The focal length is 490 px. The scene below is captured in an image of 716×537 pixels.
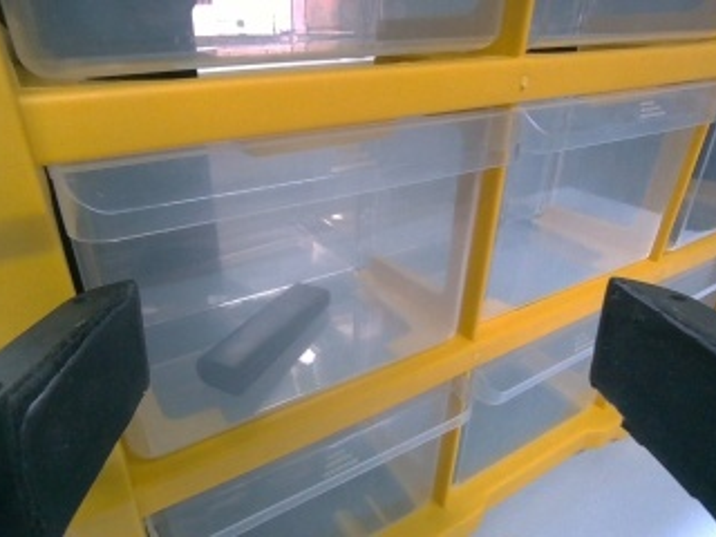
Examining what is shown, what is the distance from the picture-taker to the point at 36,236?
7.9 cm

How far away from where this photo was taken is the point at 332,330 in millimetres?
144

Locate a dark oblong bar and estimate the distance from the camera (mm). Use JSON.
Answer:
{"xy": [265, 336], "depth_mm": 131}

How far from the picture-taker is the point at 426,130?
0.124 meters

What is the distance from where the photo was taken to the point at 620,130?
6.48 inches

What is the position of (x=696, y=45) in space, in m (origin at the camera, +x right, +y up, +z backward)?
(0.121, 0.080, -0.183)

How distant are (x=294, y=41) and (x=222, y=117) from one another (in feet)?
0.081

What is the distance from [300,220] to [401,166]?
0.094ft

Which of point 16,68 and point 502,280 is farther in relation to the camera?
point 502,280

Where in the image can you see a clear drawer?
(278,278)

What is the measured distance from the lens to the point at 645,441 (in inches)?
3.40

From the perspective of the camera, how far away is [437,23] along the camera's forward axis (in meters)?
0.121

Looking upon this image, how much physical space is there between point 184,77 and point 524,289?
0.150 meters

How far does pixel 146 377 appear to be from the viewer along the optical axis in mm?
87

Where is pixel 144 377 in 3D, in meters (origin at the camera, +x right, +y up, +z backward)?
(-0.039, -0.020, -0.086)

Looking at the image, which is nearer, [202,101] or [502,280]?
[202,101]

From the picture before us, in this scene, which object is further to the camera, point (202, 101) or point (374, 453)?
point (374, 453)

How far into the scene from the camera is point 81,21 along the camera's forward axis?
80mm

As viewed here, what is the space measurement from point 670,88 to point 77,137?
0.628 ft
